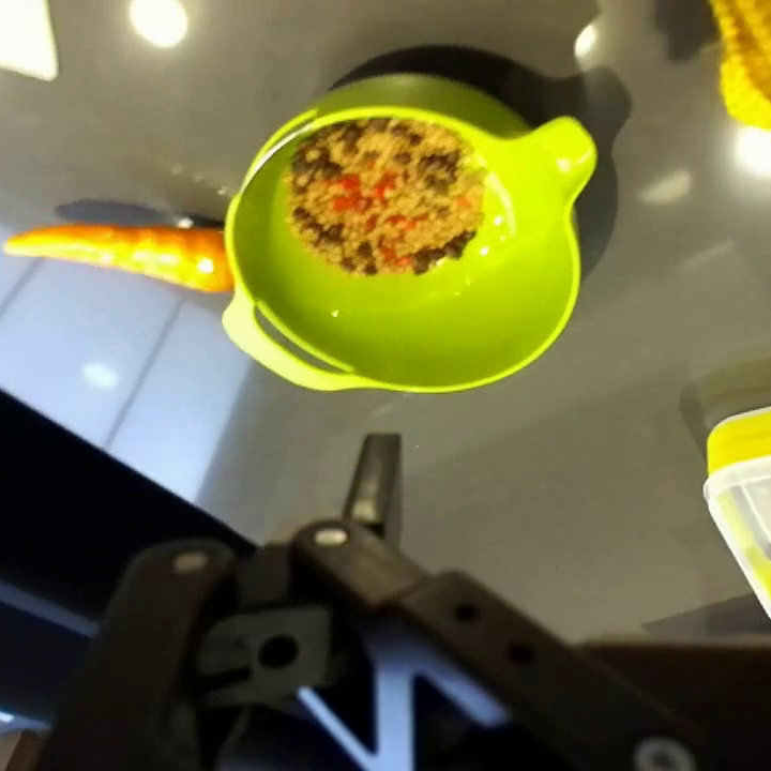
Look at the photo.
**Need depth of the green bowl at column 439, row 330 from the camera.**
47.4 centimetres.

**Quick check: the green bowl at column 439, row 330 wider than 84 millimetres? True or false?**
True.

